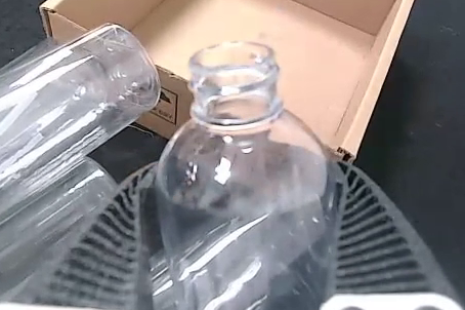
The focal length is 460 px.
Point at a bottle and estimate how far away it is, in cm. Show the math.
Pixel: (247, 194)
Edges: (158, 192), (336, 192)
Span in pixels = 336 - 158 = 178 px
Physical span ≈ 4.3 cm
Depth = focal length × physical span / span in pixels = 460 × 4.3 / 178 = 11.1 cm
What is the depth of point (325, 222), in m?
0.11
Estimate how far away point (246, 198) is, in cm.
10.5
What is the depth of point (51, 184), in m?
0.18
